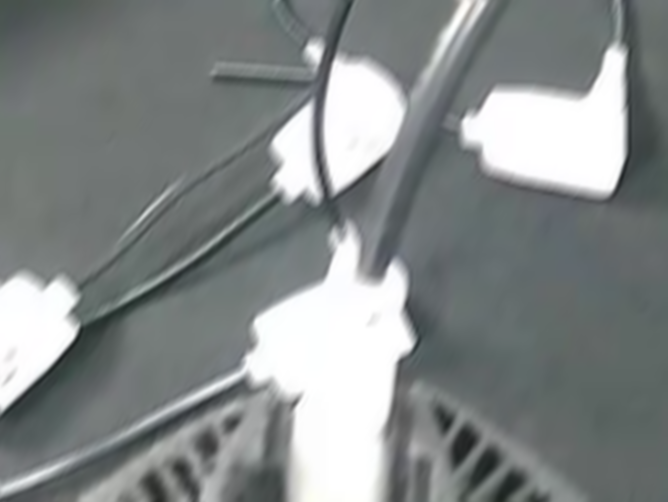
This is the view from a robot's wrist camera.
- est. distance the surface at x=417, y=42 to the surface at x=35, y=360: 7 inches
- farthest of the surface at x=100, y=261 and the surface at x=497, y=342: The surface at x=100, y=261
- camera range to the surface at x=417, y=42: 18 inches
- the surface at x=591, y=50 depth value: 17 inches
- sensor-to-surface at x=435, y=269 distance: 16 inches
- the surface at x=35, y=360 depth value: 17 inches
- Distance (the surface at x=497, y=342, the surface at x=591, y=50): 5 inches
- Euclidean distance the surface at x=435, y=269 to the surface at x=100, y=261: 5 inches
